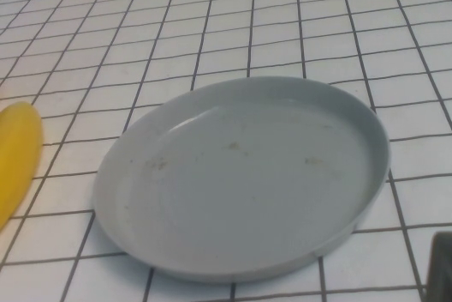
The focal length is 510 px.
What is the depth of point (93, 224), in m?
0.325
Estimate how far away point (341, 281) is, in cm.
27.2
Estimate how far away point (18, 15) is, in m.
0.591
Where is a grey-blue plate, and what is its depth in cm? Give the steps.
Position in the image: (244, 178)
Endpoints: (94, 196), (388, 163)
Size in the image = √((388 - 94)² + (196 - 163)²) = 296 px
Real size ≈ 18.3 cm
Distance = focal length · real size / size in the image = 510 · 18.3 / 296 = 31.5 cm
